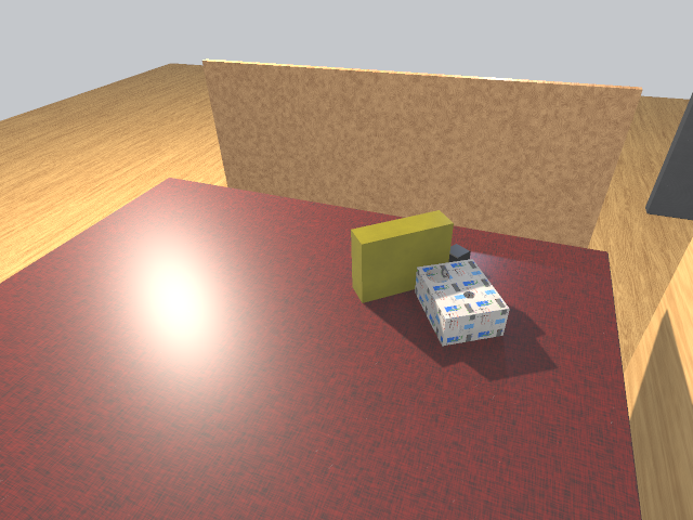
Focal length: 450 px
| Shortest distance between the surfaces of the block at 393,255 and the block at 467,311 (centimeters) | 0.9 |
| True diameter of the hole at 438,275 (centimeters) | 4.1 |
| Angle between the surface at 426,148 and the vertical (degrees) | 0 |
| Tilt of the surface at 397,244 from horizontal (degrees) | 90 |
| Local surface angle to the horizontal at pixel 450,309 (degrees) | 0 |
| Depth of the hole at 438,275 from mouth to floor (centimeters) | 1.1 |
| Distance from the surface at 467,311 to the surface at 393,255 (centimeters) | 16.0 |
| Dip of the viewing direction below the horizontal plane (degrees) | 36 |
